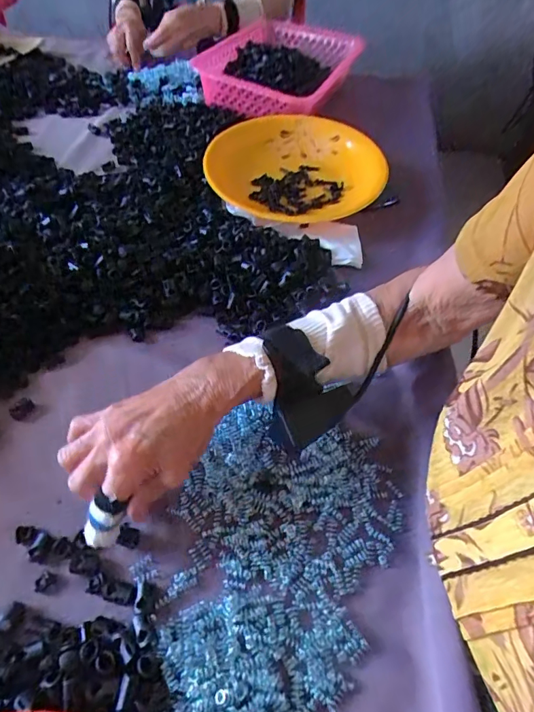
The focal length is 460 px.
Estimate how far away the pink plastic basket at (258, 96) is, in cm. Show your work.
Endpoints: (192, 58), (357, 58)
Real span ~ 29.4 cm
Apparent span = 357 - 192 = 165 px
Distance = focal length * real span / apparent span = 460 * 29.4 / 165 = 82.0 cm
